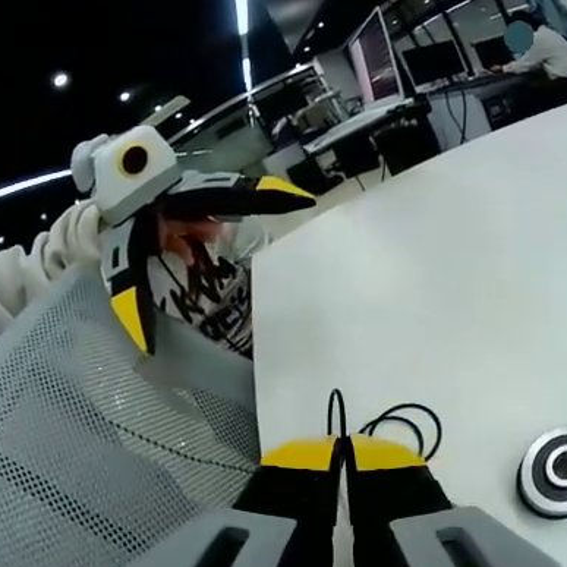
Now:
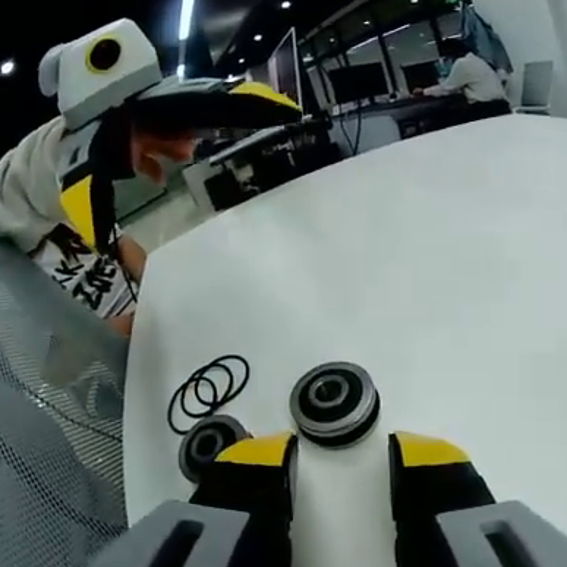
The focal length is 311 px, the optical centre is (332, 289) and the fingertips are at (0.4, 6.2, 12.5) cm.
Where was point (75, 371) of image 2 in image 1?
[185, 400]
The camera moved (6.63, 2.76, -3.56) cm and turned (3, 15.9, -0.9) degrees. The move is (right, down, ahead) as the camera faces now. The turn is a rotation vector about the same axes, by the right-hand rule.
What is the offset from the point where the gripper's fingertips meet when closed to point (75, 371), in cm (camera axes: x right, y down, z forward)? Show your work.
In image 1: (185, 400)
Lens distortion: too large to triangulate
Estimated depth ≈ 20.1 cm
Right of the camera ≈ -23.2 cm
Down from the camera ≈ 7.4 cm
From the fingertips = (right, down, depth) - fingertips = (-23.2, 7.4, 20.1) - (0.4, 6.2, 12.5) = (-23.6, 1.2, 7.6) cm
Would the fingertips close on that exact spot? no
